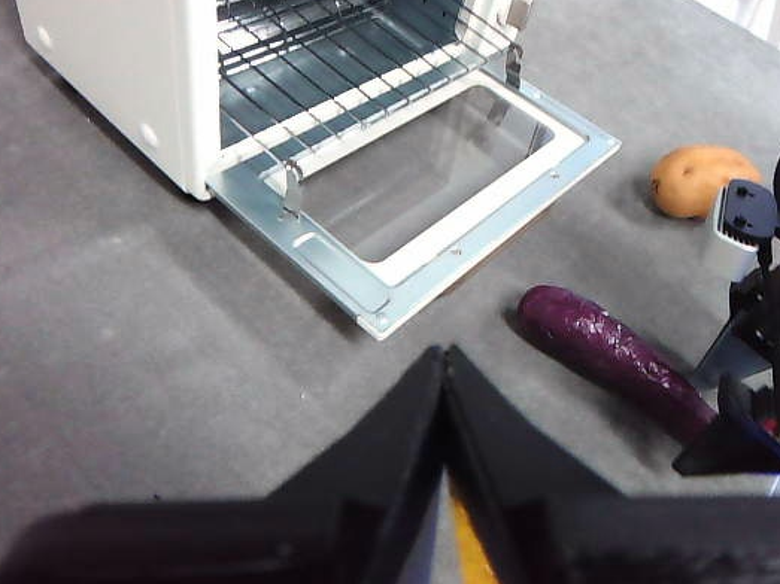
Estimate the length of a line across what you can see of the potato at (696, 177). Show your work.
Physical span ≈ 8.0 cm
Endpoints: (656, 203), (738, 152)
Apparent span = √((738 - 656)² + (203 - 152)²) = 97 px
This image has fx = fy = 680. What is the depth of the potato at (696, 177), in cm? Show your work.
Depth = focal length · physical span / apparent span = 680 · 8.0 / 97 = 56.1 cm
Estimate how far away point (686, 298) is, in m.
0.53
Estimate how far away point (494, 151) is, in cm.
58.9
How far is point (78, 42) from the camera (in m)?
0.44
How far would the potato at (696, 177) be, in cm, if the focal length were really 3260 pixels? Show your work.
Depth = focal length · physical span / apparent span = 3260 · 8.0 / 97 = 268.9 cm
